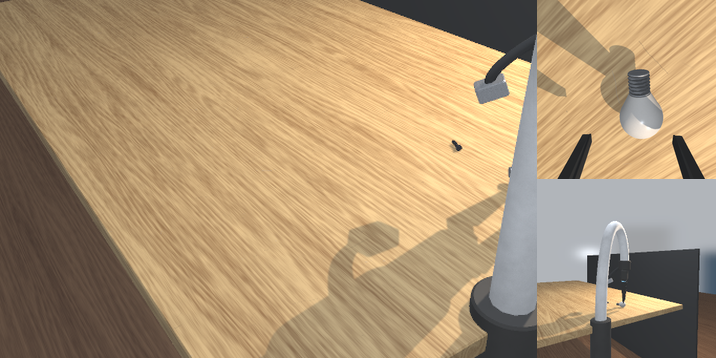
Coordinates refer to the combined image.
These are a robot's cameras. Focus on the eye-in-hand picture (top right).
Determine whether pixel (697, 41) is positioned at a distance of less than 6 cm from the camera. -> No.
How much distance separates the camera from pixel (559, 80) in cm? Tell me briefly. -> Relative to the camera, pixel (559, 80) sits at a depth of 15.1 cm.
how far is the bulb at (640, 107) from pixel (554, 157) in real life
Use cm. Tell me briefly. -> Measured point to point, pixel (554, 157) and the bulb at (640, 107) are 11.9 cm apart.
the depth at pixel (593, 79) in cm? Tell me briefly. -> Relative to the camera, pixel (593, 79) sits at a depth of 15.0 cm.
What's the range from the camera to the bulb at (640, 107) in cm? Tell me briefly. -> In this image, the depth of the bulb at (640, 107) is roughly 12.6 cm.
